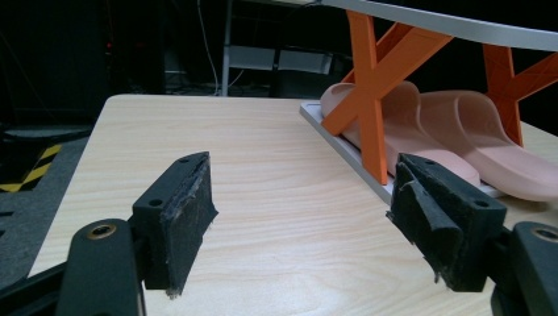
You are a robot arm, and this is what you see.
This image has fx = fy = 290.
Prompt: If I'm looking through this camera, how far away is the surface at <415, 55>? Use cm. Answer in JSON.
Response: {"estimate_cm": 25}

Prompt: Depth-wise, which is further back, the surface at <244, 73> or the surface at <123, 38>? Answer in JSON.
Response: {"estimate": "surface at <244, 73>"}

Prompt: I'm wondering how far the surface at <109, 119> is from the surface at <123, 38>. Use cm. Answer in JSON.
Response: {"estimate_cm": 157}

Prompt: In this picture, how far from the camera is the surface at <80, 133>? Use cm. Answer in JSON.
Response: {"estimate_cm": 140}

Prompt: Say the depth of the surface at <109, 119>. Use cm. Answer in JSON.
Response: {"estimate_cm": 36}

